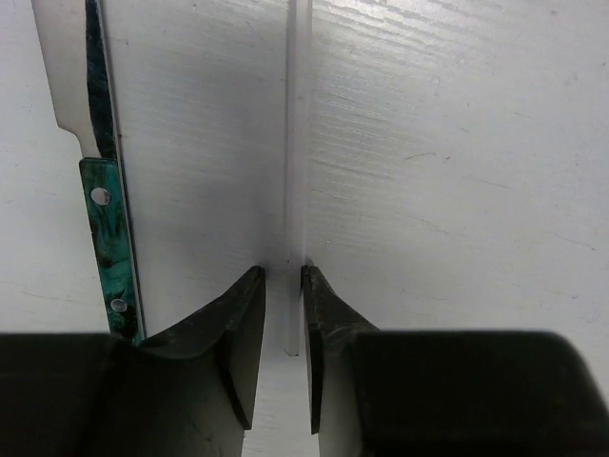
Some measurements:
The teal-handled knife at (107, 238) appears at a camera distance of 5in.
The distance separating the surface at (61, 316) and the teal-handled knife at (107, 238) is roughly 2in.
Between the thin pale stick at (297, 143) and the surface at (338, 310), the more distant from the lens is the thin pale stick at (297, 143).
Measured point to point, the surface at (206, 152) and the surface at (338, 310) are 3in apart.
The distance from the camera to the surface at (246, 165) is 5in.
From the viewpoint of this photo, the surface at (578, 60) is 5in away.
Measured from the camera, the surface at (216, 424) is 3in away.
